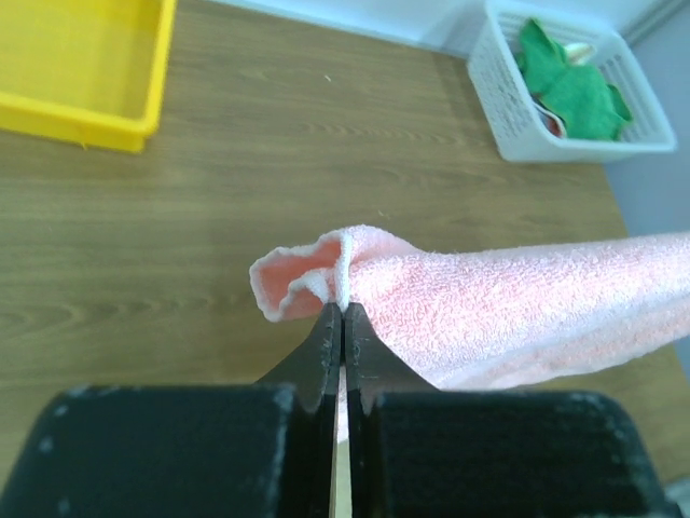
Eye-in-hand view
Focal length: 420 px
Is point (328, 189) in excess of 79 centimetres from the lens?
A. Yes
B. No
B. No
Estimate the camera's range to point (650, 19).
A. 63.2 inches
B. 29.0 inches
B. 29.0 inches
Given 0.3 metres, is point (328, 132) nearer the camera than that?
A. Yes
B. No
B. No
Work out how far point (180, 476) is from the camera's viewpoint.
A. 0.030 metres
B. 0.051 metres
A. 0.030 metres
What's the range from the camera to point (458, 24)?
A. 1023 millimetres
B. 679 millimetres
B. 679 millimetres
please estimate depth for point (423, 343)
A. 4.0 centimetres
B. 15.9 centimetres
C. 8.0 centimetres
B. 15.9 centimetres
